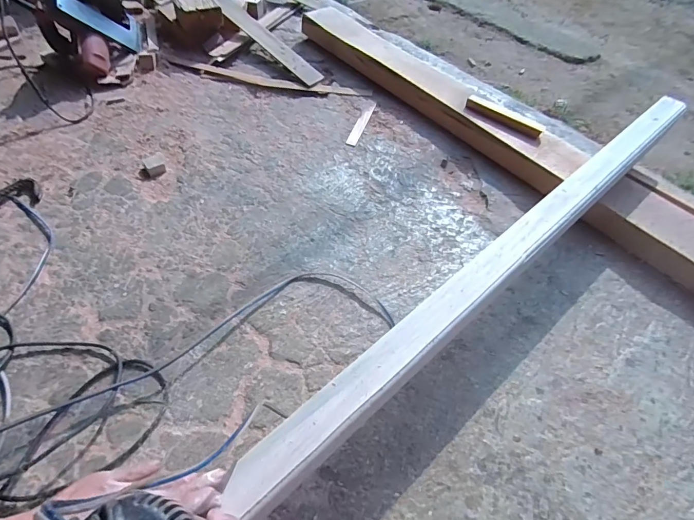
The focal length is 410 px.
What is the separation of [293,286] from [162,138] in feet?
1.842

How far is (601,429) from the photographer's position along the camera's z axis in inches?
25.14

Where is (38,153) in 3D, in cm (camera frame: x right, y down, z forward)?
(-74.1, -25.5, 94.3)

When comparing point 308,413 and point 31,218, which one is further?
point 31,218

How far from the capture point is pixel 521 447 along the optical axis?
620 mm

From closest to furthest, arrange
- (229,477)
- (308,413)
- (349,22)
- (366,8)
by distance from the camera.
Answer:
1. (229,477)
2. (308,413)
3. (349,22)
4. (366,8)

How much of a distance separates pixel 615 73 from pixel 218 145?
1.375 meters

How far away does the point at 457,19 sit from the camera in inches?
64.91

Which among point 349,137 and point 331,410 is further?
point 349,137

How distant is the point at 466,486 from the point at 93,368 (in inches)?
23.63

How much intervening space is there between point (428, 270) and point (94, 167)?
0.801 metres

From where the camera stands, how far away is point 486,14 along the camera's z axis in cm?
165.6

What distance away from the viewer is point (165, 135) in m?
1.010

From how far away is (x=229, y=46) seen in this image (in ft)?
4.036

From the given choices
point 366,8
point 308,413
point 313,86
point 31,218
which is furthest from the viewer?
point 366,8

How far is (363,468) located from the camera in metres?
0.585

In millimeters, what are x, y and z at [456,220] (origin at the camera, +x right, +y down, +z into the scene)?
(233, -84, 886)

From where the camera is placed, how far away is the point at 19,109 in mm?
1032

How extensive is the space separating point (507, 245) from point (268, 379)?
0.429 metres

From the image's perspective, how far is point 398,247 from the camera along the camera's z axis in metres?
0.836

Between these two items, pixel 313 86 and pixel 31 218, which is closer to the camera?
pixel 31 218

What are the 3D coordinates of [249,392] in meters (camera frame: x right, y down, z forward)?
(-0.155, 0.209, 0.640)

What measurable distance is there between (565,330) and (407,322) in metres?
0.358
